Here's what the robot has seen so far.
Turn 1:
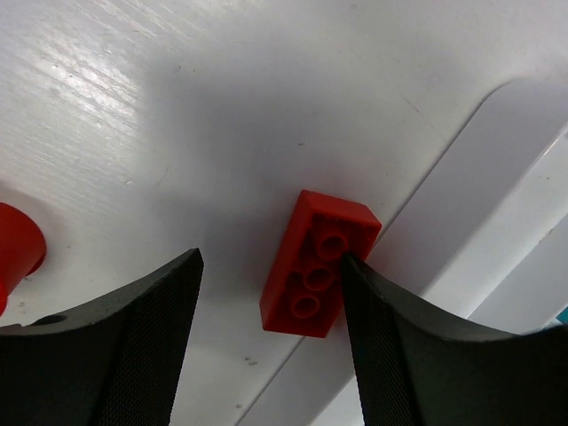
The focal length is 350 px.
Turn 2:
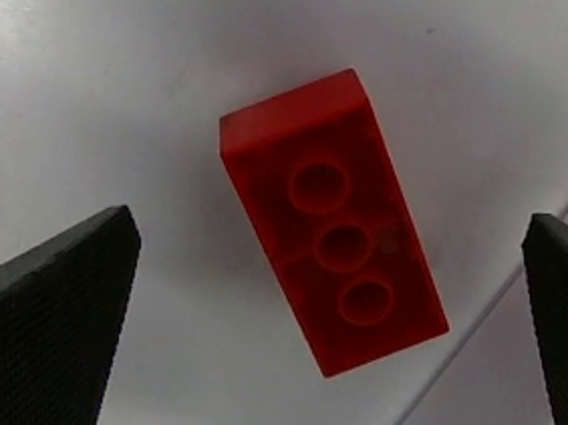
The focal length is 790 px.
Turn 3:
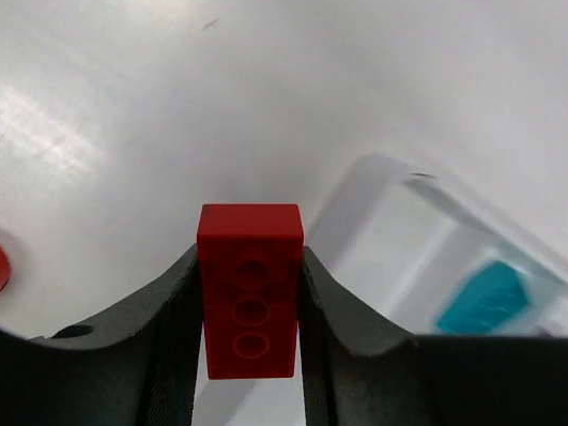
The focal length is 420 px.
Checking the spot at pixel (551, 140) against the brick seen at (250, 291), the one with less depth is the brick seen at (250, 291).
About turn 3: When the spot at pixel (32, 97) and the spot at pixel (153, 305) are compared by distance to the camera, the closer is the spot at pixel (153, 305).
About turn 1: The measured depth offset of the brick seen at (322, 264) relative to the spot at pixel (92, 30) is 3.1 centimetres.
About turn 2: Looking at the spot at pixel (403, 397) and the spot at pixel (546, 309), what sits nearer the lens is the spot at pixel (546, 309).
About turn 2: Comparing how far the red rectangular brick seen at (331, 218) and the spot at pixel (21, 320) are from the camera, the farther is the red rectangular brick seen at (331, 218).
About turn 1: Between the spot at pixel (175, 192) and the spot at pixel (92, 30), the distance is 6.2 centimetres.
